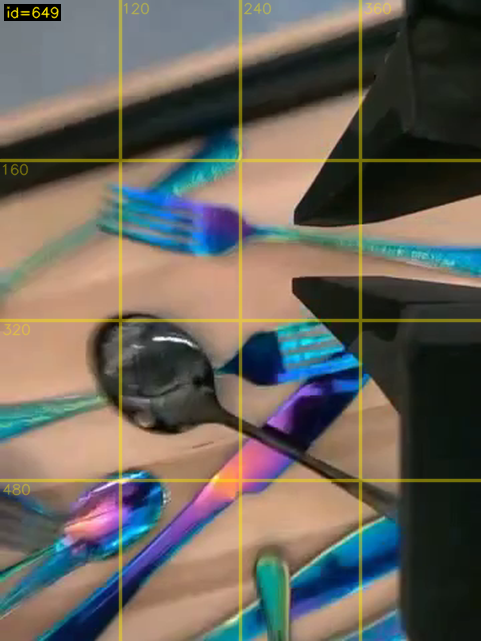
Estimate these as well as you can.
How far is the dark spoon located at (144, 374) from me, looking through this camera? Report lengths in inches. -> 7.9 inches
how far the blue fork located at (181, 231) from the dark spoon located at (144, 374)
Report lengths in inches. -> 2.7 inches
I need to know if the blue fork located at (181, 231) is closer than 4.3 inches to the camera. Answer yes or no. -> No
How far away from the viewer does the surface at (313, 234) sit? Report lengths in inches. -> 7.8 inches
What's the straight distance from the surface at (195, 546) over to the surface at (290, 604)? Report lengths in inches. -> 1.8 inches
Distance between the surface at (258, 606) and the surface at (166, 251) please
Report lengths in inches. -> 6.4 inches
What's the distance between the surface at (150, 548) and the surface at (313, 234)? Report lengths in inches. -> 6.3 inches
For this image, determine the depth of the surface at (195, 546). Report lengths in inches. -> 7.8 inches
